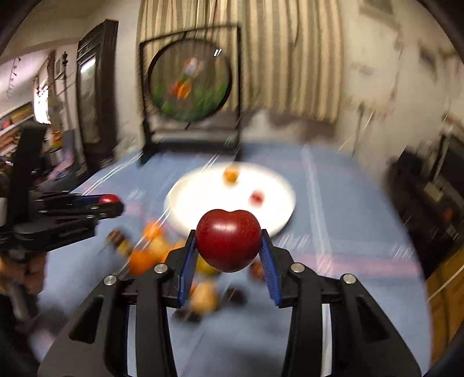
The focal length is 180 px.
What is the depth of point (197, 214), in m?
0.346
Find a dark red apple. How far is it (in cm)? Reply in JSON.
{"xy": [228, 240], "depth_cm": 9.5}
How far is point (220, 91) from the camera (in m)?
0.472
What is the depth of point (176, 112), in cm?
53.5
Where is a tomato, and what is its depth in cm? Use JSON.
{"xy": [109, 198], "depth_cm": 19.1}
